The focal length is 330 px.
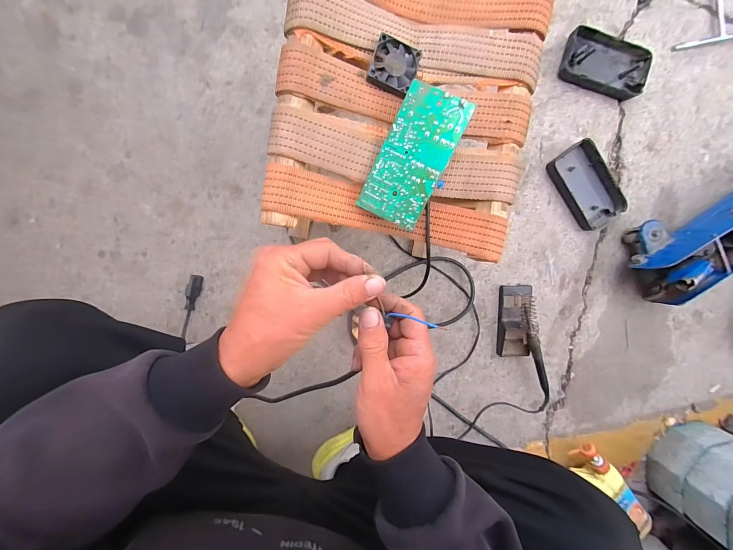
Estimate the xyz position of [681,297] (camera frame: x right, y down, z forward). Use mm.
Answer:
(571, 41, 594)

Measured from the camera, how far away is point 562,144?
2.136 ft

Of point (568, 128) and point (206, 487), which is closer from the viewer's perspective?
point (206, 487)

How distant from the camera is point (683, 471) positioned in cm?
67.7

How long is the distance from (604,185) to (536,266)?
0.211 m

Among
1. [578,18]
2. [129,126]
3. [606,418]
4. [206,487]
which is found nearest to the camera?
[206,487]

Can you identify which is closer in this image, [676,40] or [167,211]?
[167,211]

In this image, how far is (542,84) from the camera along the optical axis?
2.139 ft

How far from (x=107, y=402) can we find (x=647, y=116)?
3.144ft

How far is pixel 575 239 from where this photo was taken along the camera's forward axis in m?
0.675

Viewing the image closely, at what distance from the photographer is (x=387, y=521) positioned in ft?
0.880

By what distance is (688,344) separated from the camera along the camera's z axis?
730 mm

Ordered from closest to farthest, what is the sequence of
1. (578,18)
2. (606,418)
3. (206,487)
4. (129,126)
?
(206,487) < (129,126) < (578,18) < (606,418)

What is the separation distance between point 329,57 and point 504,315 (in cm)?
54.7

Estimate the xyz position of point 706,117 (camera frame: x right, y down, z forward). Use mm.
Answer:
(702, -325, 677)

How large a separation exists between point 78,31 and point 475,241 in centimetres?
74.4

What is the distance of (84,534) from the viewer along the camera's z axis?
0.235 meters

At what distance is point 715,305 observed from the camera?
72.5 centimetres

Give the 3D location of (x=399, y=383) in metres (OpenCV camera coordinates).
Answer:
(0.026, 0.085, 0.258)

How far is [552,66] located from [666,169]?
32.0 centimetres

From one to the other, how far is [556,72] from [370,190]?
1.803 feet

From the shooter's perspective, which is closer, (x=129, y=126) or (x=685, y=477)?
(x=129, y=126)

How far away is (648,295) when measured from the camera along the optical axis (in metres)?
0.639
